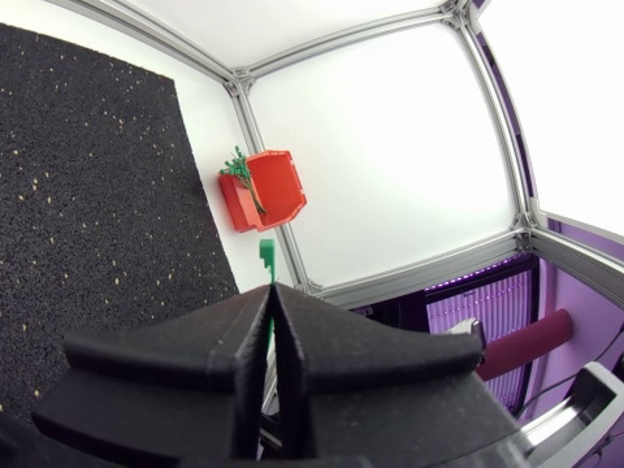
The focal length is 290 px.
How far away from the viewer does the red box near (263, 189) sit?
29.3 in

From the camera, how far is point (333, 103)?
31.3 in

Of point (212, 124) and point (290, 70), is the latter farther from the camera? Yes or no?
Yes

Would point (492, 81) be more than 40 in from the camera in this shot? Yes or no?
No

